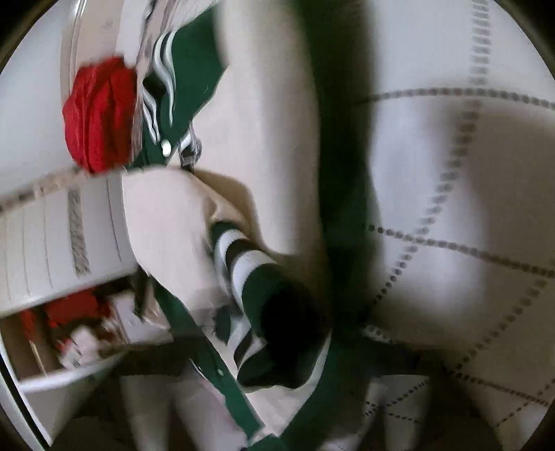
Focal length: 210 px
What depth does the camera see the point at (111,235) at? about 1.26 meters
